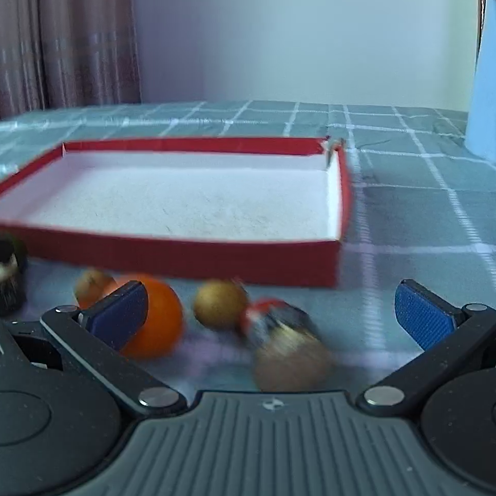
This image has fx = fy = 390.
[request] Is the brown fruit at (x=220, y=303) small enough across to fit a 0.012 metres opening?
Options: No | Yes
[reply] No
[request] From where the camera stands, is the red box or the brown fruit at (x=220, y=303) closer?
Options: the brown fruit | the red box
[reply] the brown fruit
